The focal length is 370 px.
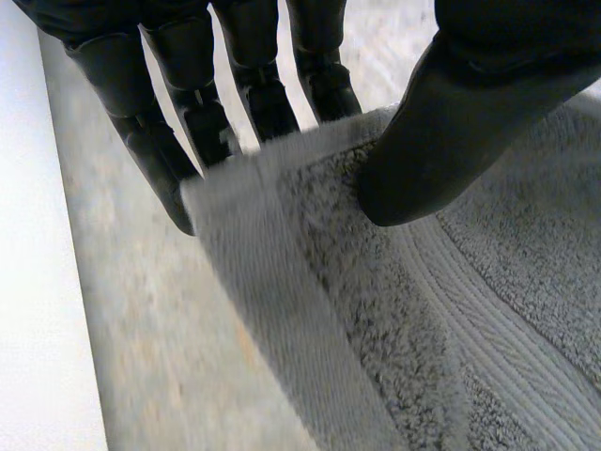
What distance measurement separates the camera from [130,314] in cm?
67.6

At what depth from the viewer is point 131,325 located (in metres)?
0.668

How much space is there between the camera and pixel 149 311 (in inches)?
26.46

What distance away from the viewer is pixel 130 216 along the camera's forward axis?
2.477 feet

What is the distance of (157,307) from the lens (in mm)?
672

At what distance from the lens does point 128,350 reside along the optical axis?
0.650 m

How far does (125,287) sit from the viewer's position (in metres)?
0.699

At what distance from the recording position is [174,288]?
679 millimetres

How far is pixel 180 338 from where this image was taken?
0.640 m
